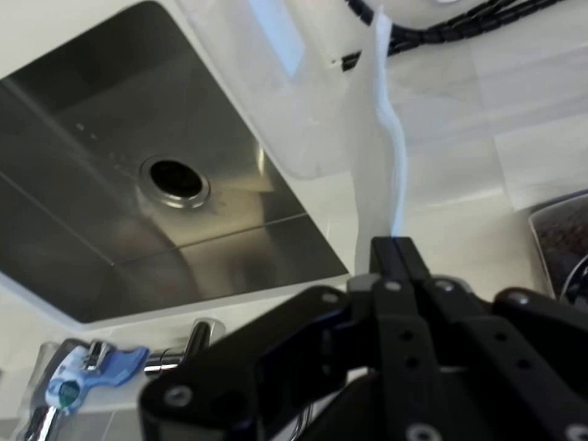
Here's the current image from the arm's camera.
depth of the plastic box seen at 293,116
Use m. 0.353 m
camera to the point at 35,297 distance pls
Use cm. 81.0 cm
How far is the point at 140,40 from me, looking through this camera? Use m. 0.498 m
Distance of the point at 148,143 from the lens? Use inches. 24.9 in
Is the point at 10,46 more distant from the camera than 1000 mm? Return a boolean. False
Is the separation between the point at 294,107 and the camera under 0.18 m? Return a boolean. False
